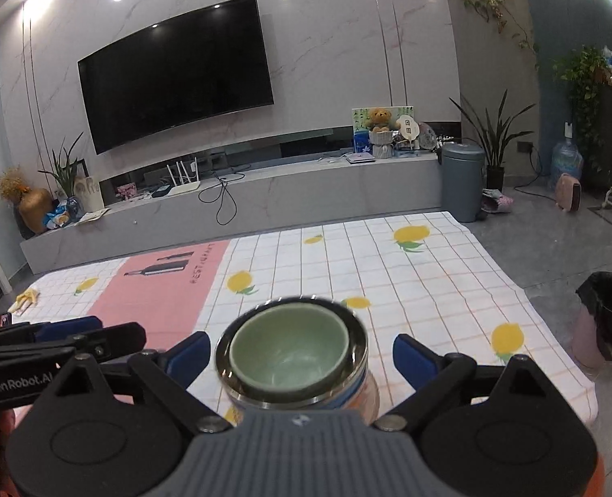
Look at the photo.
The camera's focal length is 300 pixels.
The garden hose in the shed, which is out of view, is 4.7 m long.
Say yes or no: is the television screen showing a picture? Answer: No, the screen is dark.
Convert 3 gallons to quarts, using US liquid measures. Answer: 3 US gallons is 12 quarts.
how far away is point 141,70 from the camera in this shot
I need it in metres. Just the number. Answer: 1.37
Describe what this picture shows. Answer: A robot gripper faces a stack of bowls on a checked, fruit-patterned tablecloth in a living room with a wall-mounted TV and potted plants.
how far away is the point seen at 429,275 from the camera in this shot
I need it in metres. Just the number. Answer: 0.48
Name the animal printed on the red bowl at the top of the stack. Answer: The top bowl is plain green.
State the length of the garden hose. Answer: 4.7 m
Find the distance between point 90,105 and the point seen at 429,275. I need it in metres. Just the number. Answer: 2.07
